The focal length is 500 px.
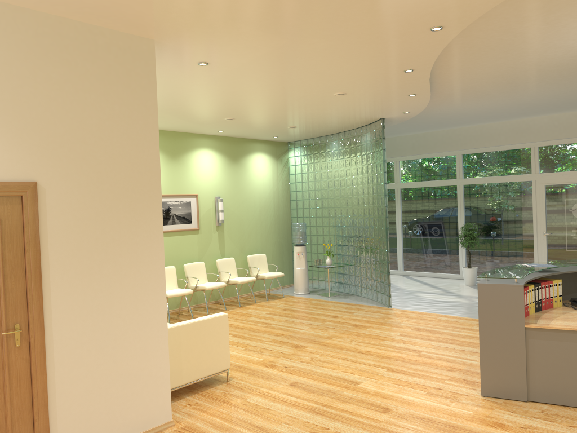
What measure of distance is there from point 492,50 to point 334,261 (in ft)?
19.8

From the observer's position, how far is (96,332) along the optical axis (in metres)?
3.88

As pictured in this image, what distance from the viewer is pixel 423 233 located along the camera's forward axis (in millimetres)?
12302

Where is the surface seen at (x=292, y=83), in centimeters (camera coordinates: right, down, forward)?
(5, -161, 604)

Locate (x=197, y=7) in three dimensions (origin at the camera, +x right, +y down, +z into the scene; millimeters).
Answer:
(-663, -1526, 3642)

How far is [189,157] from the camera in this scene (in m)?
9.56

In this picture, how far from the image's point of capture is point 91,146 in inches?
152

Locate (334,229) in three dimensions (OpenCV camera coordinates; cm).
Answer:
(98, 27, 1065)

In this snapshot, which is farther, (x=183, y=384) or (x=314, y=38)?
(x=183, y=384)

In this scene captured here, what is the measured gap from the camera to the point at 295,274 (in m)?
10.6

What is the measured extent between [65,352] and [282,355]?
3125mm

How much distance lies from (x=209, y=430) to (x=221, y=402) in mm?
607

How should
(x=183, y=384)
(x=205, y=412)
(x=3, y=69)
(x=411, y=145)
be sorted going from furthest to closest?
(x=411, y=145) > (x=183, y=384) > (x=205, y=412) > (x=3, y=69)

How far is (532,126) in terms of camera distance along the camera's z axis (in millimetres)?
10385

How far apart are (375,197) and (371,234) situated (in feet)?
2.43

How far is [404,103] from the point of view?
297 inches

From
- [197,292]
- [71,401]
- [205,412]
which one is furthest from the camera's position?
[197,292]

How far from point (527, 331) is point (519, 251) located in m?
6.86

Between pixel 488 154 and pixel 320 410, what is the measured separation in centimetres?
842

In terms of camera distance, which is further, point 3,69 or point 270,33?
point 270,33

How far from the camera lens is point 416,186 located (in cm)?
1235

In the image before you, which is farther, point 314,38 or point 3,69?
point 314,38

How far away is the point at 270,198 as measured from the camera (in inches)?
439
